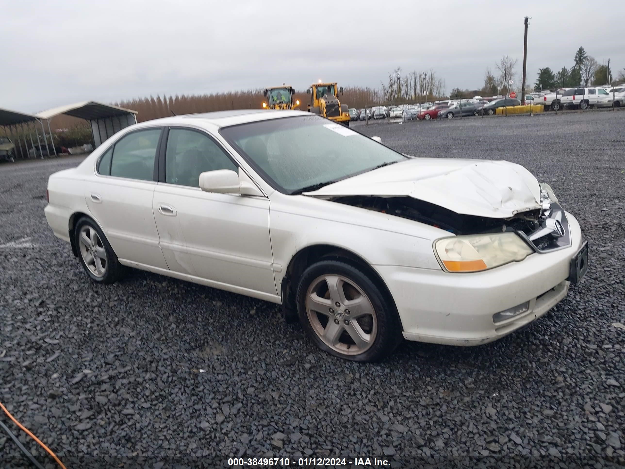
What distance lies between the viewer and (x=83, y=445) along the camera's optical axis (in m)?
2.48

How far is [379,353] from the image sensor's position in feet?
9.27

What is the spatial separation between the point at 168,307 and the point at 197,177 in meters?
1.13

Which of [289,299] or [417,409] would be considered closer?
[417,409]

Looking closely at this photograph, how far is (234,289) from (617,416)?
7.66 feet

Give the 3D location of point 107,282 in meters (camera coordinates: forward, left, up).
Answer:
(4.55, 1.88, -0.44)

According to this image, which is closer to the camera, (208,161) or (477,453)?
(477,453)

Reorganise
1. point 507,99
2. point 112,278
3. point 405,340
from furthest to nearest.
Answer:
1. point 507,99
2. point 112,278
3. point 405,340

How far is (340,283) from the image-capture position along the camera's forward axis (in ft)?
9.41

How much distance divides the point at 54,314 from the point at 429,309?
3.09 metres

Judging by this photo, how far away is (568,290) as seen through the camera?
3.55 m

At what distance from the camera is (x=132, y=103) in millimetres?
53969

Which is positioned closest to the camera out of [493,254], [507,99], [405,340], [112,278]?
[493,254]

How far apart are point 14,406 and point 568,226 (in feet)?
11.5

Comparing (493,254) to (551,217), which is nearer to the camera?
(493,254)

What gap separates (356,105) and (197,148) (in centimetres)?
6567

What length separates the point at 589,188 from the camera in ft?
23.6

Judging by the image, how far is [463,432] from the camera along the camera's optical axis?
233 centimetres

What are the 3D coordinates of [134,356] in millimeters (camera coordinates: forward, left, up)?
(3291, 1178, -805)

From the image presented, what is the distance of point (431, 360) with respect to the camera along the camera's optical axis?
293 cm

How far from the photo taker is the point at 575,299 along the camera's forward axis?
3.51 metres

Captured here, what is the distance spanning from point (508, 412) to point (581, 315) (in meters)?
1.22

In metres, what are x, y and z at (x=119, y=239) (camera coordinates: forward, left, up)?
(4.16, 1.62, -0.05)
